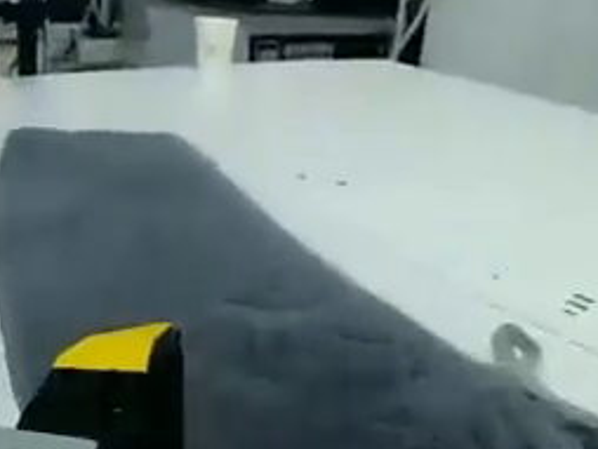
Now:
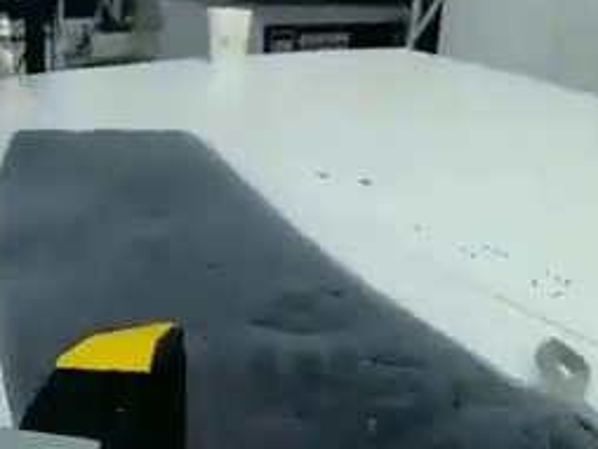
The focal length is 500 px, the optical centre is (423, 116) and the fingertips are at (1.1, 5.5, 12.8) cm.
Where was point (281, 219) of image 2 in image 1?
[267, 220]
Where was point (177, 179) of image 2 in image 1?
[166, 179]
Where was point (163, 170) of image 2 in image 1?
[152, 170]
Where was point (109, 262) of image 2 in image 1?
[103, 257]
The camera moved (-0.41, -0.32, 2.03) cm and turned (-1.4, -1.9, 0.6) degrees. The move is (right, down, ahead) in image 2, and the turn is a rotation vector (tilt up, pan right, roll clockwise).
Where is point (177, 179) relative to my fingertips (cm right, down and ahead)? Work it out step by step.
Same point in image 1: (166, 179)
Lens distortion: too large to triangulate
Estimated depth ≈ 29.9 cm
Right of the camera ≈ -16.2 cm
Down from the camera ≈ 4.2 cm
From the fingertips = (right, down, depth) − fingertips = (-16.2, 4.2, 29.9) − (1.1, 5.5, 12.8) = (-17.3, -1.3, 17.1) cm
Between the fingers? no
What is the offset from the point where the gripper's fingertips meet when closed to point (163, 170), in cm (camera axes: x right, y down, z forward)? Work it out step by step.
Same point in image 1: (152, 170)
Lens distortion: too large to triangulate
Estimated depth ≈ 30.9 cm
Right of the camera ≈ -17.9 cm
Down from the camera ≈ 3.7 cm
From the fingertips = (right, down, depth) − fingertips = (-17.9, 3.7, 30.9) − (1.1, 5.5, 12.8) = (-19.0, -1.8, 18.1) cm
Between the fingers? no
